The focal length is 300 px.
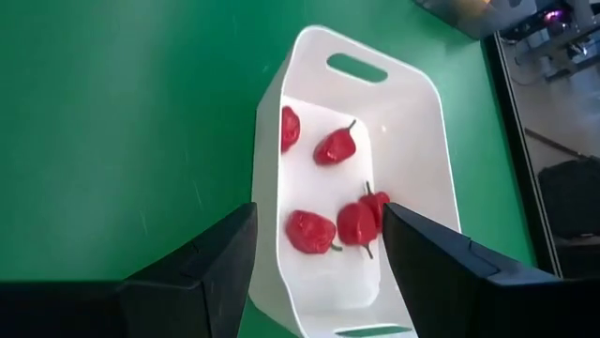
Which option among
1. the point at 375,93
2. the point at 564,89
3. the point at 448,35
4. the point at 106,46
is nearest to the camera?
the point at 106,46

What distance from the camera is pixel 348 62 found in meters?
0.338

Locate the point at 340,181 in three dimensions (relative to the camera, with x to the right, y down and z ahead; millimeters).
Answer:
(39, 11, 281)

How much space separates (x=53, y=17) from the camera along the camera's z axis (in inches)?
7.99

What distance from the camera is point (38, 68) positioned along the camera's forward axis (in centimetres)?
19.0

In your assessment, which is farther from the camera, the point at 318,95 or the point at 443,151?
the point at 318,95

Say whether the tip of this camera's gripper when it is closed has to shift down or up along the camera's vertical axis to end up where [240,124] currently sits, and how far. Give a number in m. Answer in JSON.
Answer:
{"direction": "up", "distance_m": 0.056}

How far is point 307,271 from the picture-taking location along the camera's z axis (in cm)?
24.0

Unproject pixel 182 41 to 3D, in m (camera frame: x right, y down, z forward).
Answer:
(-0.094, -0.104, 0.245)

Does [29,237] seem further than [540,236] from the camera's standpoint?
No

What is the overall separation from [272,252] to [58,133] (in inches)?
5.93

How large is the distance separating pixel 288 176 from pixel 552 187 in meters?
2.838

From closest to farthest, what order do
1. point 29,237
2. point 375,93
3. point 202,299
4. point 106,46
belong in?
point 202,299, point 29,237, point 106,46, point 375,93

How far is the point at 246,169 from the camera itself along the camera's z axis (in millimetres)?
242

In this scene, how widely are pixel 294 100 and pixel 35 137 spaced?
191mm

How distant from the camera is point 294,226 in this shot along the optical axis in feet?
0.755

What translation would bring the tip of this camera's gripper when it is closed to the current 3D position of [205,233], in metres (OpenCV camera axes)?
(-0.035, -0.002, -0.030)

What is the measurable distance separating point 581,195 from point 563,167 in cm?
25.7

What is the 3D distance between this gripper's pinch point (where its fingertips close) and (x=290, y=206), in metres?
0.141

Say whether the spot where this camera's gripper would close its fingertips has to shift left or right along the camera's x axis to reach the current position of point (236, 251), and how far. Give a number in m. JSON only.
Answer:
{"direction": "left", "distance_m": 0.026}

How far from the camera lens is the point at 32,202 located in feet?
0.559

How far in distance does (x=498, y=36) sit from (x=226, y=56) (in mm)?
509

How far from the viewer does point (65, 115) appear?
0.625ft

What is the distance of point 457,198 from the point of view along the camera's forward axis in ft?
1.217

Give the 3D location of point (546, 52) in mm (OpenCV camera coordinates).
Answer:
(2398, -1140, 2915)

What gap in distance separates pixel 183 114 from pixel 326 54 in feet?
0.387

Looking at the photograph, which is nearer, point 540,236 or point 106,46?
point 106,46
